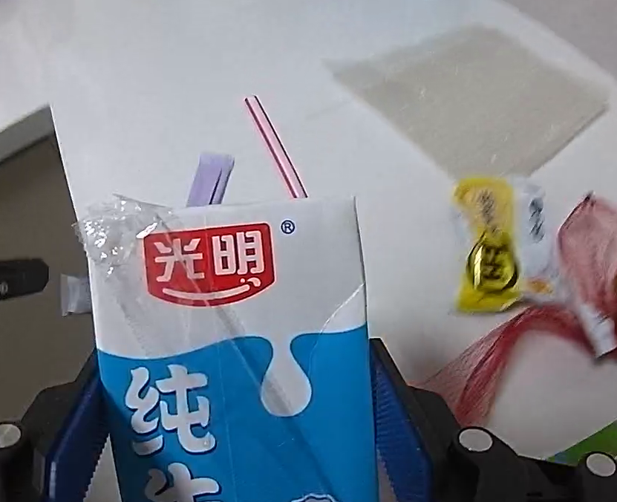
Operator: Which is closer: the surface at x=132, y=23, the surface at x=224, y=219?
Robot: surface at x=224, y=219
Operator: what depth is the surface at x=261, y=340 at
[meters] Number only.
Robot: 0.099
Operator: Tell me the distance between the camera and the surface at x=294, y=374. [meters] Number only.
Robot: 0.099
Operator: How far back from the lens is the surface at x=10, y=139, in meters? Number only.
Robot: 0.421
